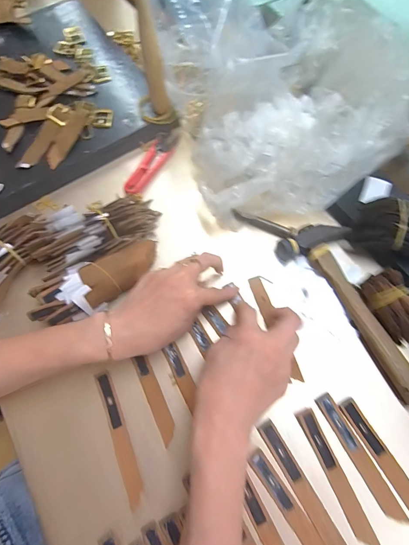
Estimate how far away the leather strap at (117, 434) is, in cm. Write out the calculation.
Edge pixels: (100, 373), (138, 505)
Real size ≈ 13.8 cm
Size in the image = √((138 - 100)² + (505 - 373)²) = 137 px
Focal length ≈ 310 px
Depth = focal length · real size / size in the image = 310 · 13.8 / 137 = 31.2 cm
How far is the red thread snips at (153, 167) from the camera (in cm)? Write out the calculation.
Edge pixels: (175, 132), (126, 195)
Real size ≈ 10.8 cm
Size in the image = √((175 - 126)² + (195 - 132)²) = 80 px
Depth = focal length · real size / size in the image = 310 · 10.8 / 80 = 41.9 cm
